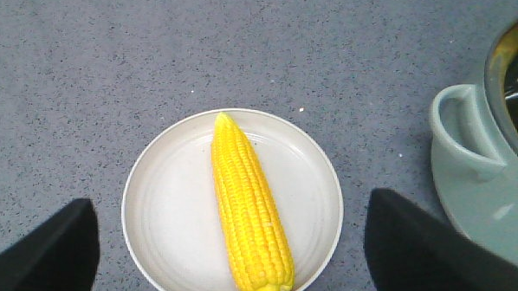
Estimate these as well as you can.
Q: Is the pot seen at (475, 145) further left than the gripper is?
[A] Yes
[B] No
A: B
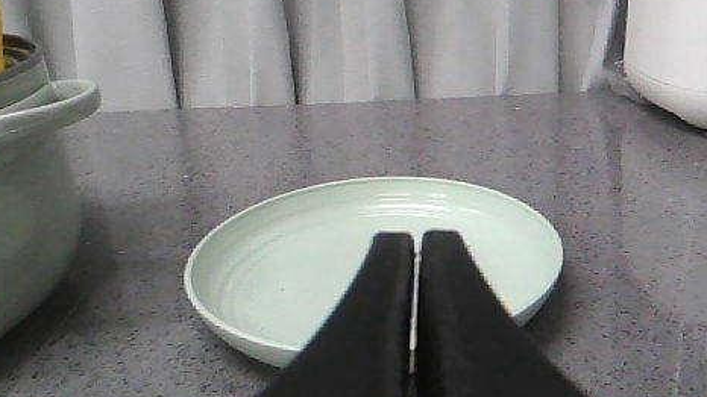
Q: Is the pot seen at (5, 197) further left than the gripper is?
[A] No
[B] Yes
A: B
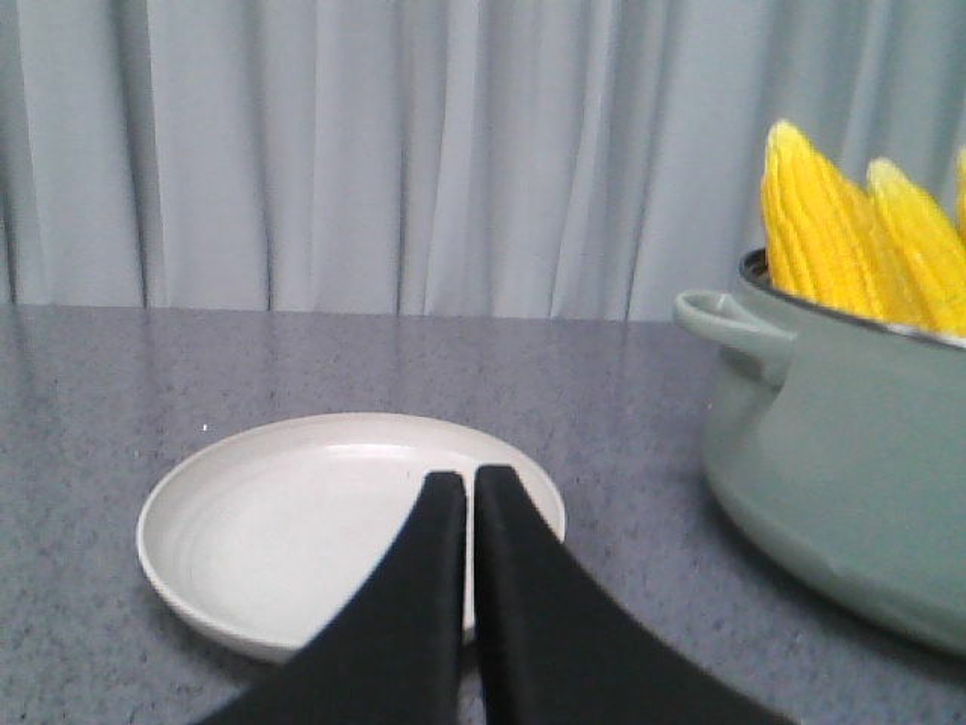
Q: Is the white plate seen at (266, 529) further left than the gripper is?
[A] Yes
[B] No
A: A
